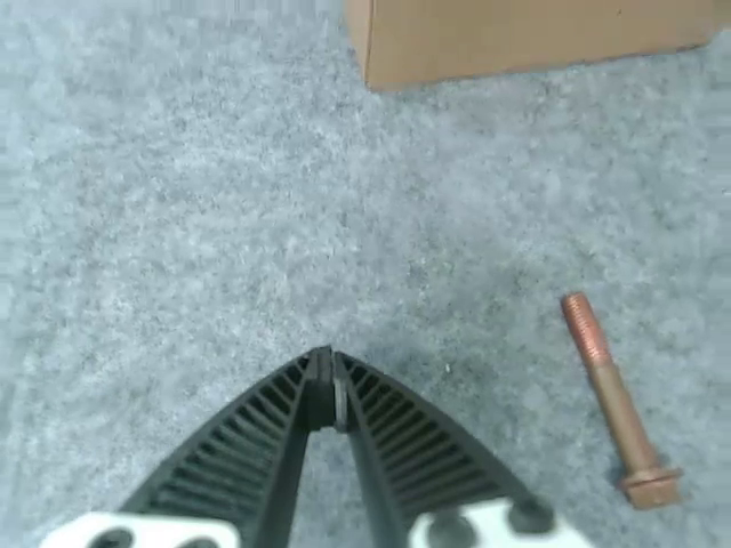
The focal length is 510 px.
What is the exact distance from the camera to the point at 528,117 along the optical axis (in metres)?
0.243

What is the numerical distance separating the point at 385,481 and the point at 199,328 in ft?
0.408

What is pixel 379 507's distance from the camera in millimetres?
83

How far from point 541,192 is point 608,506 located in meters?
0.124

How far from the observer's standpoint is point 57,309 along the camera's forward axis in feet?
0.618

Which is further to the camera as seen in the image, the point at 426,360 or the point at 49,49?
the point at 49,49

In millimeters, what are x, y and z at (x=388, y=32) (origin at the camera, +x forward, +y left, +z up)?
(218, -10, 102)

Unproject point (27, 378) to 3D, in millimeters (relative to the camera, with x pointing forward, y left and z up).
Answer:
(177, 116, -36)

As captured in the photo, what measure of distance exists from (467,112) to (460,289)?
92 millimetres

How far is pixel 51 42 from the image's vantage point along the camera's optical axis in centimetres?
24.4

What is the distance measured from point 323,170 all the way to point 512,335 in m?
0.104

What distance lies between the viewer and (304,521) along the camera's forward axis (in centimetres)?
16.4

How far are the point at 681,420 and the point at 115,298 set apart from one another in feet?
0.689

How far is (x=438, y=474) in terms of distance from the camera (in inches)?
3.24

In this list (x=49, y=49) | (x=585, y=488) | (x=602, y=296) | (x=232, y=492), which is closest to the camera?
(x=232, y=492)

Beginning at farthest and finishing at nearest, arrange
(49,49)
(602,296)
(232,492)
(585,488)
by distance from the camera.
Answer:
1. (49,49)
2. (602,296)
3. (585,488)
4. (232,492)

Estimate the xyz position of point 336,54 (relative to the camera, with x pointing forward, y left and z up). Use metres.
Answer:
(0.253, 0.014, 0.108)

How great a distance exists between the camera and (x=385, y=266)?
204 mm

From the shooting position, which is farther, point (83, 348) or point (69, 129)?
point (69, 129)

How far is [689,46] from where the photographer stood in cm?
26.9

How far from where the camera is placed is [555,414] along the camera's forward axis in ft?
0.600

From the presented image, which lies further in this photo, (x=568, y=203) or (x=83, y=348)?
(x=568, y=203)

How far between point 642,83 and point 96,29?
269mm
